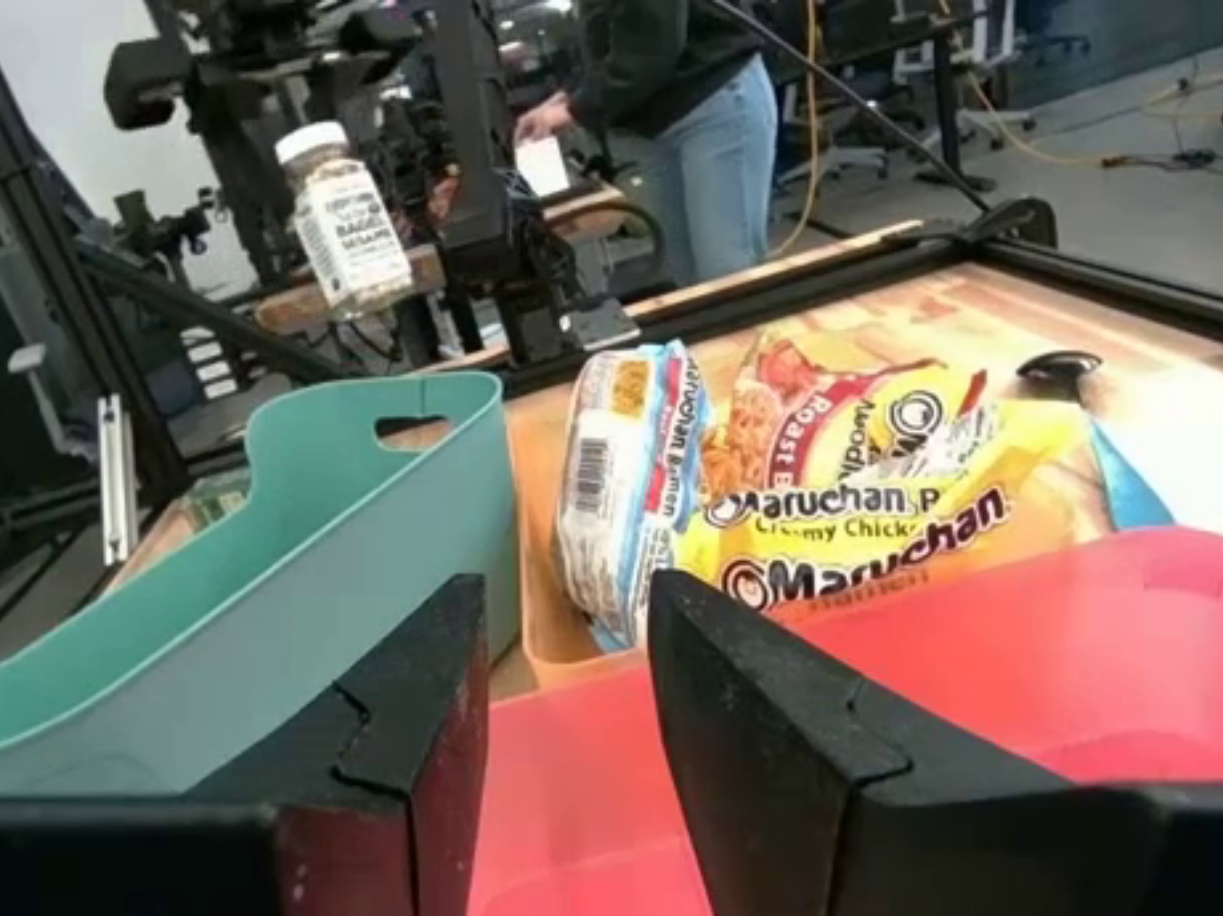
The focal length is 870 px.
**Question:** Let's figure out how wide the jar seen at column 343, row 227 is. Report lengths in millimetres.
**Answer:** Best guess: 52 millimetres.

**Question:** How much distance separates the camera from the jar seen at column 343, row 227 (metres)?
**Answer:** Approximately 0.504 metres.

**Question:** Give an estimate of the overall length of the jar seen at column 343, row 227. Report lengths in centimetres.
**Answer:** About 11.1 centimetres, I think.

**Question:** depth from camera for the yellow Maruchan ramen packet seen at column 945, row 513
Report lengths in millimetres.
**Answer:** I'd estimate 262 millimetres.

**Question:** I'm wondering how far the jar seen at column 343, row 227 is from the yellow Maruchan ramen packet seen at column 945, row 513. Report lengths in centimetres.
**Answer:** They're about 36.9 centimetres apart.

